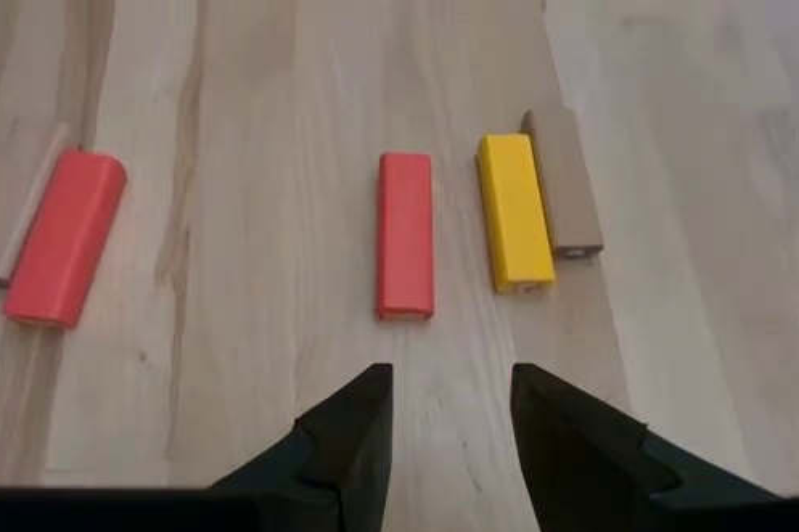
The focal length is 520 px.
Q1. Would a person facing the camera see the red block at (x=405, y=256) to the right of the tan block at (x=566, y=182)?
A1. yes

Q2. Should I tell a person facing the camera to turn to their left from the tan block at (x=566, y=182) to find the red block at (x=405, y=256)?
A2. no

